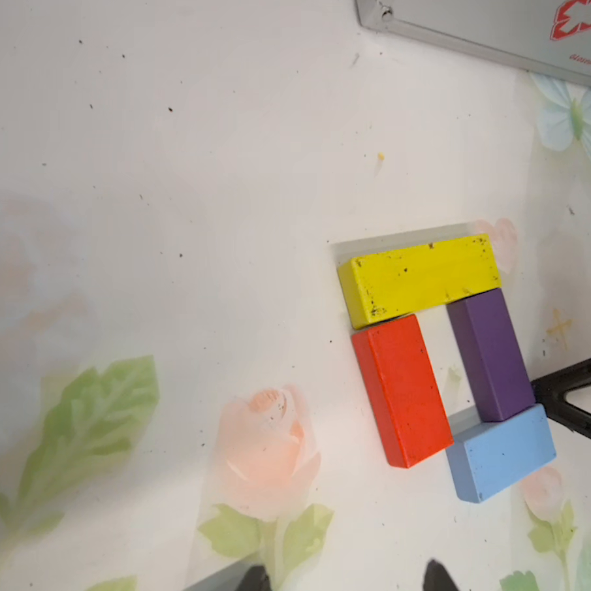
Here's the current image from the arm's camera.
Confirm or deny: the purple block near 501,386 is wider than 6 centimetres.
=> no
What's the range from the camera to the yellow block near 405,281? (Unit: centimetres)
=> around 20.8 centimetres
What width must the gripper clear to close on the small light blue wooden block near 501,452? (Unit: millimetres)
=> around 32 millimetres
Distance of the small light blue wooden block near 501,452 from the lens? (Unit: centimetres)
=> around 21.8 centimetres
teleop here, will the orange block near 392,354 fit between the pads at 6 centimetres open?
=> yes
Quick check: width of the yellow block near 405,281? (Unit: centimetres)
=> around 2.8 centimetres
